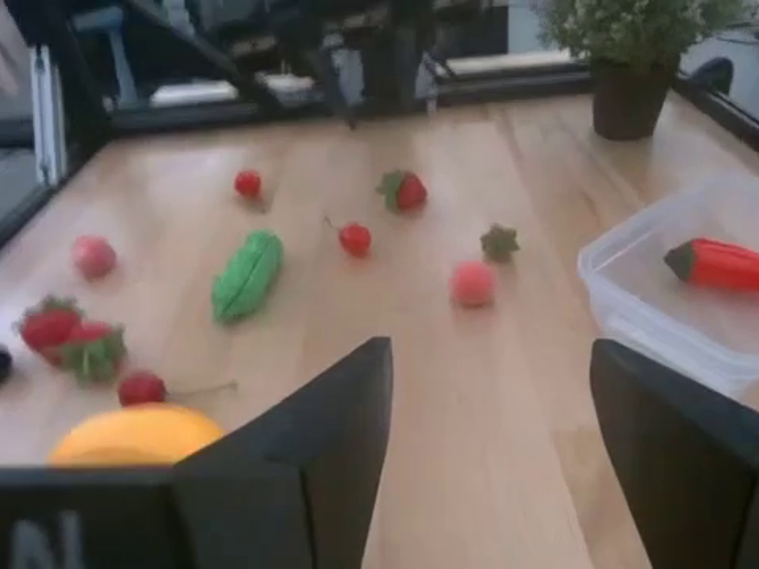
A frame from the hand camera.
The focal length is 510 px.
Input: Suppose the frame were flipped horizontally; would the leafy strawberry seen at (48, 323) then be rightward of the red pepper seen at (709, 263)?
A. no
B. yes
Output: B
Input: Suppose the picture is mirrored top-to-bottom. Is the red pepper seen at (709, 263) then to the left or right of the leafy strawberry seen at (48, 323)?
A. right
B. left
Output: A
